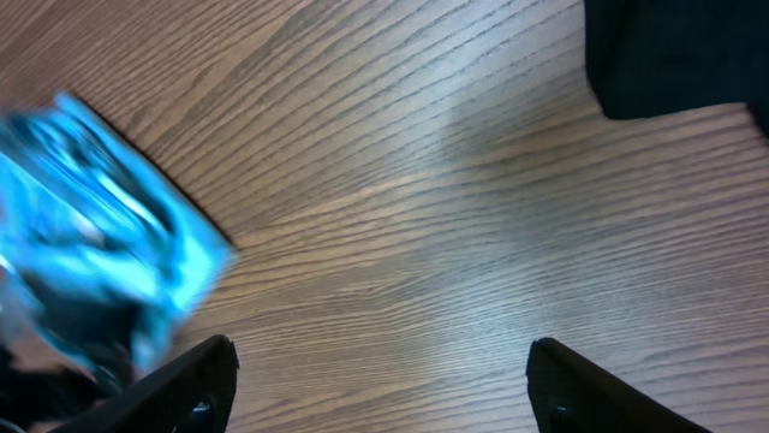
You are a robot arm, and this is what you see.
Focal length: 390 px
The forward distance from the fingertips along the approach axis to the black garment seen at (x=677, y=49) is 124 millimetres.
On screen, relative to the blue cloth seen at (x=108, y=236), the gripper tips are lower.
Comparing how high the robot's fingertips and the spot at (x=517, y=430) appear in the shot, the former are higher.
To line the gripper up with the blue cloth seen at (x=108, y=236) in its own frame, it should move 244 millimetres left and 89 millimetres down.
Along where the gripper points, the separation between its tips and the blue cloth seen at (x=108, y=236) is 231 millimetres.
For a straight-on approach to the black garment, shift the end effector 137 millimetres right and 66 millimetres up.
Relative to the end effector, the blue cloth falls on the left.
